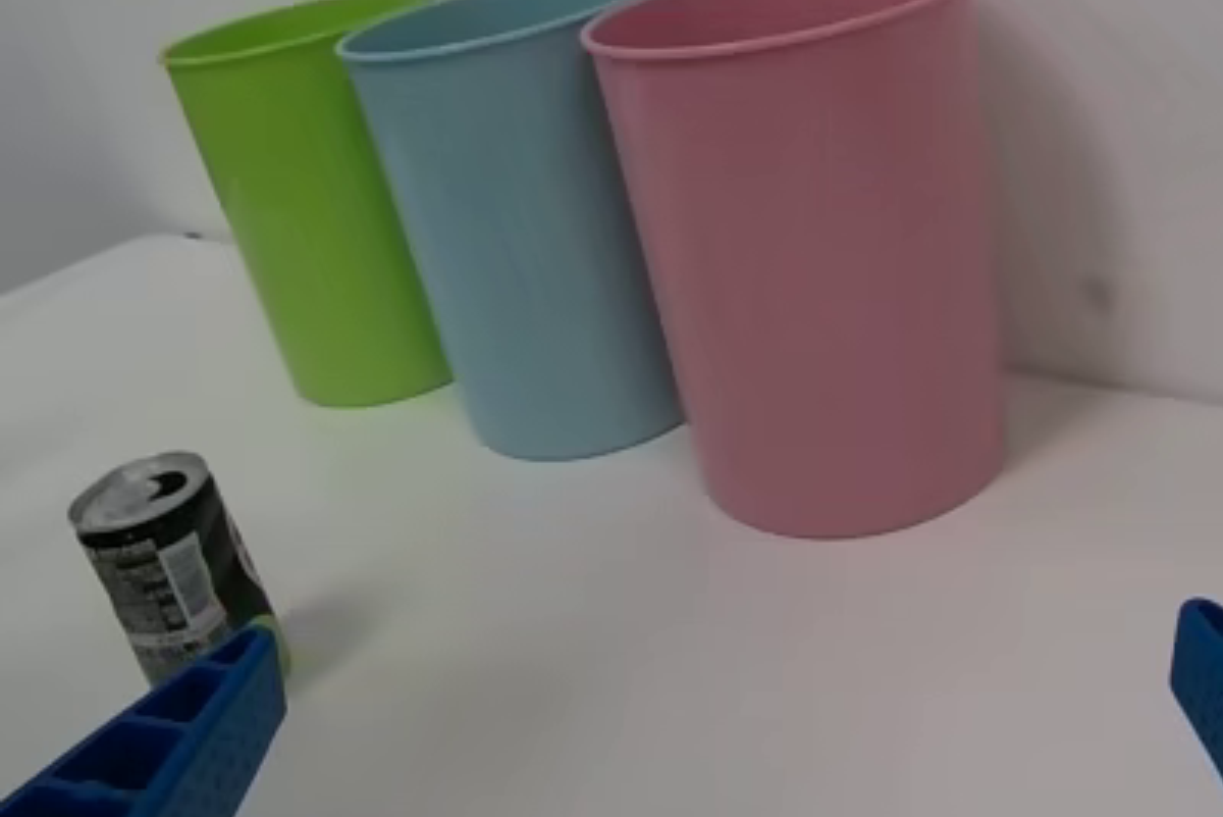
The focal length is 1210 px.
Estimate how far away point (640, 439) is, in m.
0.630
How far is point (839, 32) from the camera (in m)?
0.425
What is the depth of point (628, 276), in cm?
59.6
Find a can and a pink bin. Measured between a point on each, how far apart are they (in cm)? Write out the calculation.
Can: at (166, 549), depth: about 45.0 cm
Pink bin: at (811, 200), depth: about 45.5 cm
Difference across the image: about 27.6 cm
Depth difference = 45.5 - 45.0 = 0.5 cm
Distance = sqrt(difference across the image^2 + depth difference^2) = sqrt(27.6^2 + 0.5^2) = 27.6 cm
